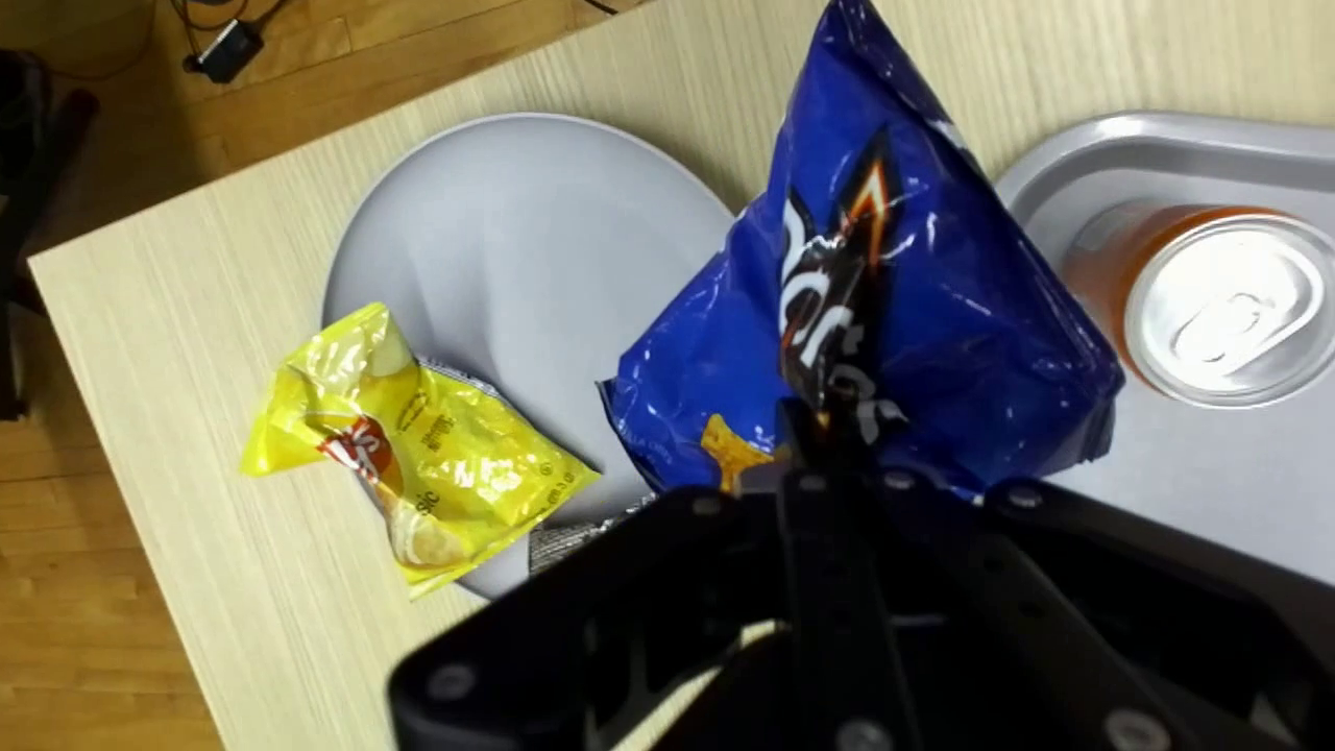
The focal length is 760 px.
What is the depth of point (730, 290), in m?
0.179
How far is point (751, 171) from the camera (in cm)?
34.9
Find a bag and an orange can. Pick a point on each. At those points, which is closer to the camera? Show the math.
Bag: at (960, 343), depth ≈ 14.4 cm
Orange can: at (1231, 303), depth ≈ 21.0 cm
Compare the depths: 14.4 < 21.0
Closer to the camera: bag
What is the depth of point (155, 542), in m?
0.529
